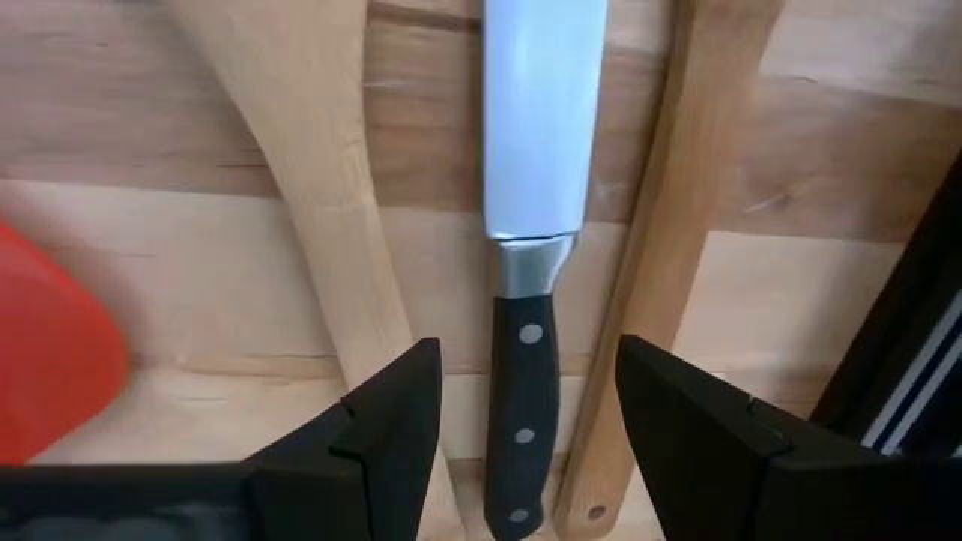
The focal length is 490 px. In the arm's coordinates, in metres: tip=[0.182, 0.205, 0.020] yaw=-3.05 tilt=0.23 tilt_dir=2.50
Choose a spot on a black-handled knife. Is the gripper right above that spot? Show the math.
Black-handled knife: pixel (525, 301)
Spot straight below the gripper: (514, 293)
Offset right in the image ≈ 0.003 m
Offset up in the image ≈ -0.002 m
Image right, in the arm's axes = (cos(yaw), sin(yaw)) = (cos(-3.05), sin(-3.05)) = (-0.996, -0.091)
Image up, in the arm's axes = (-sin(yaw), cos(yaw)) = (0.091, -0.996)
Move = offset right · image right + offset up · image up = 0.003 · (-0.996, -0.091) + (-0.002) · (0.091, -0.996) = (-0.003, 0.002) m
Goal = tip + move = (0.182, 0.205) + (-0.003, 0.002) = (0.179, 0.207) m
Distance to move = √((-0.003)² + 0.002²) = 0.004 m
Lined up (within 0.02 m)? 0.004 < 0.02, so yes
